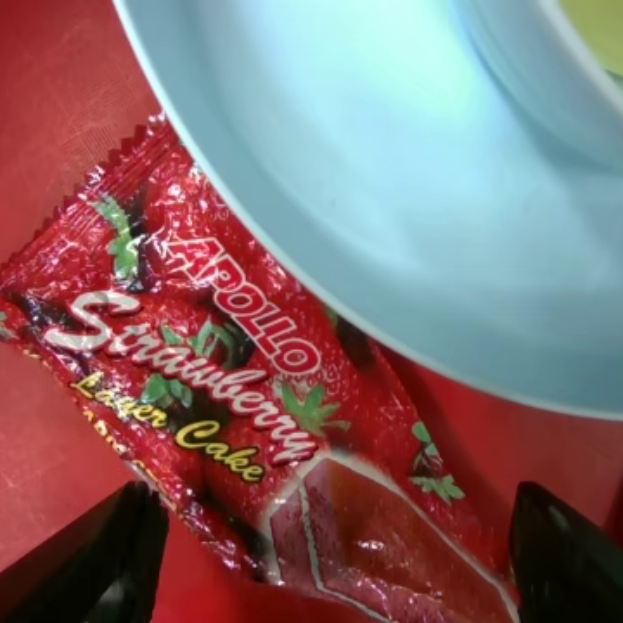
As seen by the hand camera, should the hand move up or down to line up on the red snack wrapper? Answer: up
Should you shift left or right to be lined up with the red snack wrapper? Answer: left
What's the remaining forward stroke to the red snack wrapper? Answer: approx. 19 mm
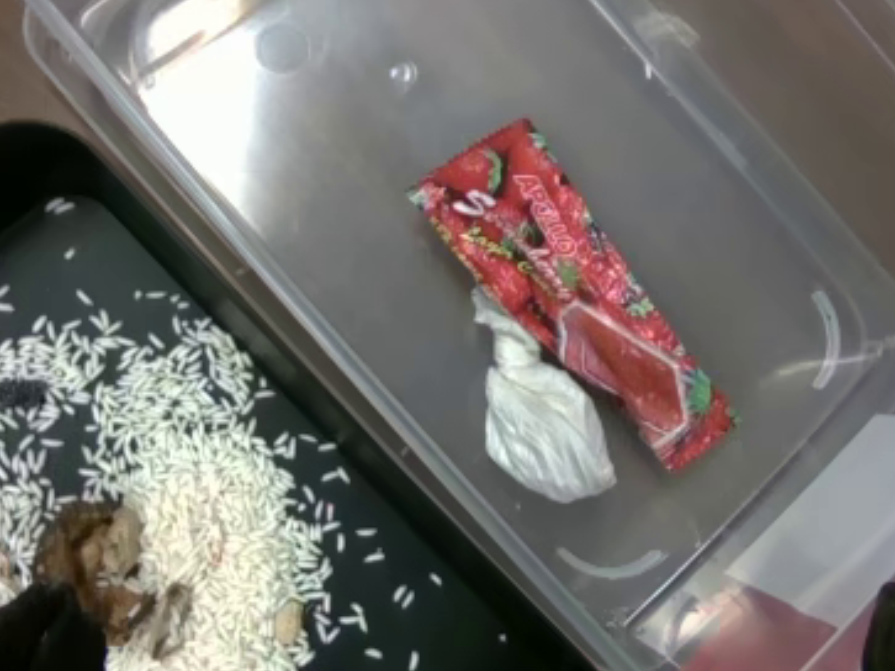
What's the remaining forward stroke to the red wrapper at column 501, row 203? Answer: approx. 202 mm
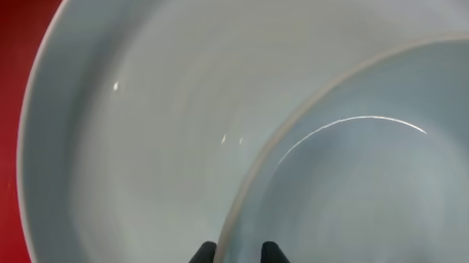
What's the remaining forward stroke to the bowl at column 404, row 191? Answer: approx. 32 mm
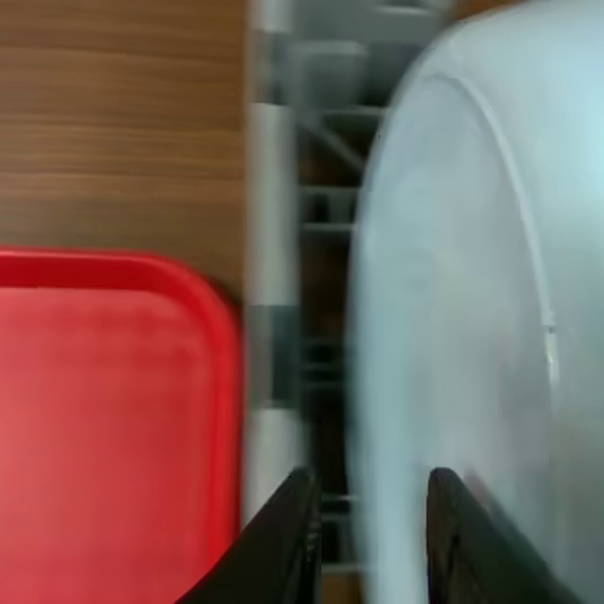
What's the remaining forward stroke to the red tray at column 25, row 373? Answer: approx. 131 mm
